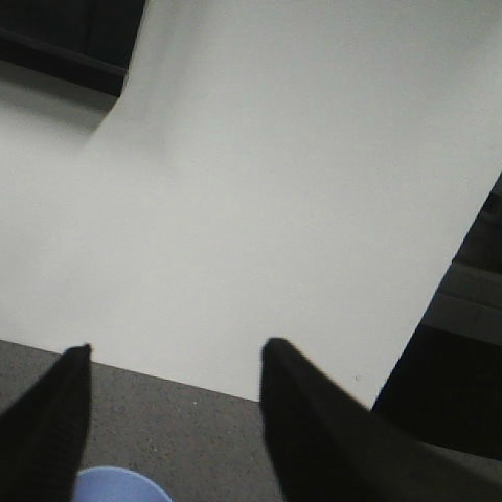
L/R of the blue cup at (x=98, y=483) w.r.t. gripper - Left.
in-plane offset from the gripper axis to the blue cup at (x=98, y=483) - Left: 4.9 centimetres and down: 18.7 centimetres.
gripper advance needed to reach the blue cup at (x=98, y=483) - 15.2 centimetres.
